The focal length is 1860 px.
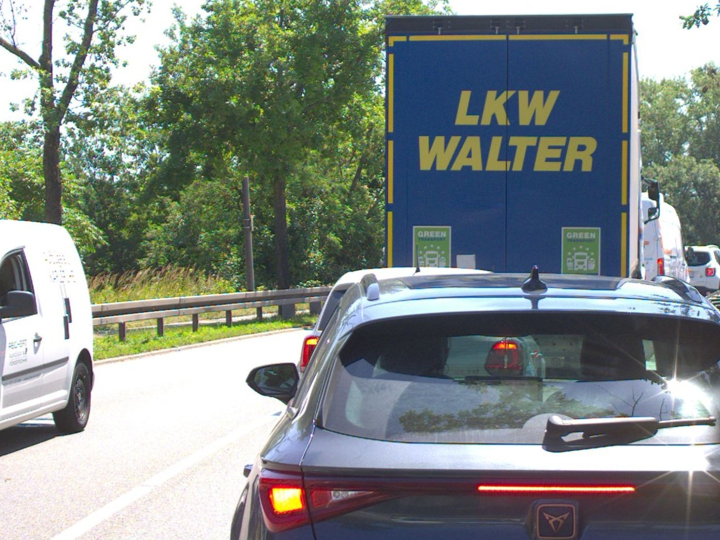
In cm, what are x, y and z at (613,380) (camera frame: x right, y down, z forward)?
(65, 28, 480)

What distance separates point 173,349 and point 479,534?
2415 centimetres

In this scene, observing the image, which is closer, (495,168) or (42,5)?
(495,168)

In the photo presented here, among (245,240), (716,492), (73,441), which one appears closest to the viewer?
(716,492)

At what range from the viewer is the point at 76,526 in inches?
411

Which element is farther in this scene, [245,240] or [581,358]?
[245,240]

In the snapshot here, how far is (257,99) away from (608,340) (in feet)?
112

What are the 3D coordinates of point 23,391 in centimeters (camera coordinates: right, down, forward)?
(-251, 90, 1390)

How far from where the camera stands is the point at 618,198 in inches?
754

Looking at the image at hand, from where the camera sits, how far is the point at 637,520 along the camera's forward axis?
449 centimetres

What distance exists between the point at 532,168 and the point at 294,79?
65.9 ft

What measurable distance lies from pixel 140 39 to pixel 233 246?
24238mm

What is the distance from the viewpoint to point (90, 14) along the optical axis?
28217 mm

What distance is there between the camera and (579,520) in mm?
4495

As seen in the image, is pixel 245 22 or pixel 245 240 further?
pixel 245 240

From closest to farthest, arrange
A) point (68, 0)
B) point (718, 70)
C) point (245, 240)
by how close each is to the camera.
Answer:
point (718, 70) < point (68, 0) < point (245, 240)

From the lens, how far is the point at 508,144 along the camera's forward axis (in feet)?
63.4

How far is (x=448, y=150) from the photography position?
19.5m

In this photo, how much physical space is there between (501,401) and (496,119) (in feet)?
48.2

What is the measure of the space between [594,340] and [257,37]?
34448mm

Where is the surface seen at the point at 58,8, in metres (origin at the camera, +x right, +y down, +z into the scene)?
(-4.70, -4.05, 29.09)

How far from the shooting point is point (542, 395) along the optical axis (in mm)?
4826

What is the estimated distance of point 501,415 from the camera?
4729 mm
